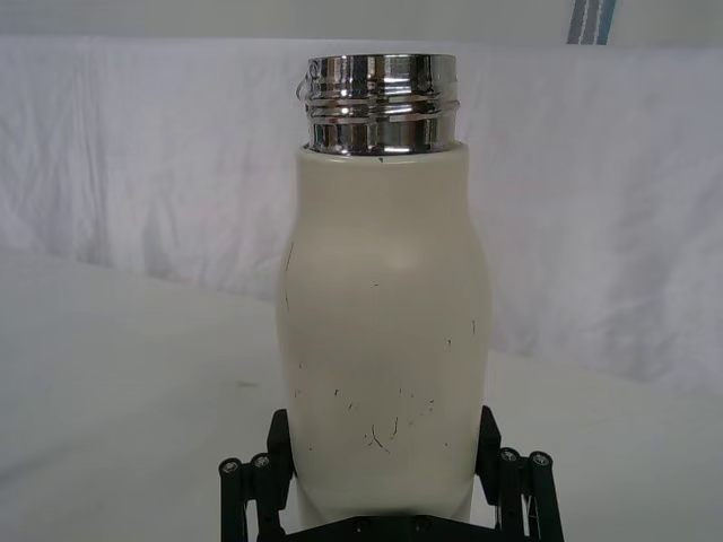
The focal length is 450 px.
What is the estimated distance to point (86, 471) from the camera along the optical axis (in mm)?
282

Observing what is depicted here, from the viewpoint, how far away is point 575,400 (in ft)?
1.300

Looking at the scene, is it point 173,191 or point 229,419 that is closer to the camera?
point 229,419

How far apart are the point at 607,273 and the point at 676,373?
133 mm

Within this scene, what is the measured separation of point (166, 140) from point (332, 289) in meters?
0.580

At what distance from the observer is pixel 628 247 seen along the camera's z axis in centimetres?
45.3

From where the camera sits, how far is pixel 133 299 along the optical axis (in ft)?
1.758

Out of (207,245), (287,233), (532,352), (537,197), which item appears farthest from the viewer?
(207,245)

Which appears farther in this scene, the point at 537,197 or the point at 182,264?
the point at 182,264

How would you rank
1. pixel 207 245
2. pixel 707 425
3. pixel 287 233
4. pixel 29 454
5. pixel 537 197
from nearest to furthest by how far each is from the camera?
pixel 29 454 < pixel 707 425 < pixel 537 197 < pixel 287 233 < pixel 207 245

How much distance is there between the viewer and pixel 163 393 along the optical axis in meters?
0.365

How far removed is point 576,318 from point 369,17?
491 mm

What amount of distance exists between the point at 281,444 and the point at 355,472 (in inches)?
1.21

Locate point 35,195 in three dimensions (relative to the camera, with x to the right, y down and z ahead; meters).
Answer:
(-0.528, -0.132, 0.706)

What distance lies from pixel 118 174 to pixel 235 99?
0.231 metres

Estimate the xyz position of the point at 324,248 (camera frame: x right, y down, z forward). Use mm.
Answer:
(-11, -8, 120)

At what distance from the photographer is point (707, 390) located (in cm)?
46.7

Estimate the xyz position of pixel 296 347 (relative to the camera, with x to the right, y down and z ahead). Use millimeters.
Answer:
(-20, 21, 133)

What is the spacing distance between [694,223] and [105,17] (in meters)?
0.898

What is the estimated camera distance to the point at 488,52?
1.463 ft

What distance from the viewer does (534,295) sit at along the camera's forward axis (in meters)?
0.498

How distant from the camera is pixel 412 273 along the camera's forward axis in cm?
11.7

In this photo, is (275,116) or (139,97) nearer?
(275,116)
